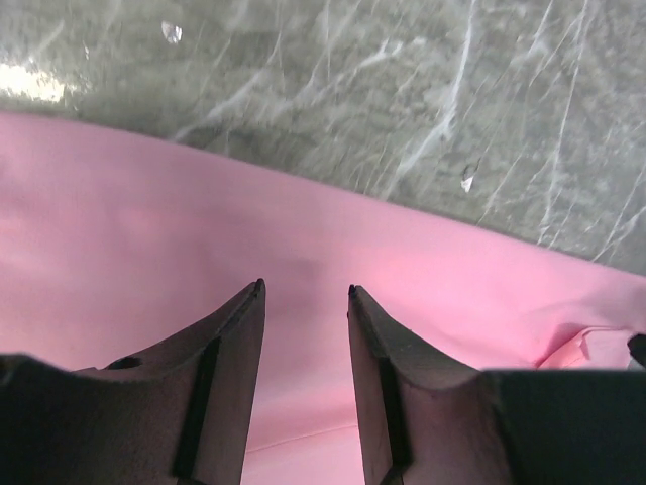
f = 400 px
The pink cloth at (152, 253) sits 15.7 centimetres from the camera.
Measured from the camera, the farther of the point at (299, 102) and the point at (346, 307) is the point at (346, 307).
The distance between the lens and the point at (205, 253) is 16.8 centimetres.
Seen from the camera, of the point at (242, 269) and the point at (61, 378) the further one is the point at (242, 269).
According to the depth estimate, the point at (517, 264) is 28.0 centimetres from the camera.
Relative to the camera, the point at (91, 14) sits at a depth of 13.0 centimetres.
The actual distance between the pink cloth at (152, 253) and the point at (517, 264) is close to 24.0 centimetres.
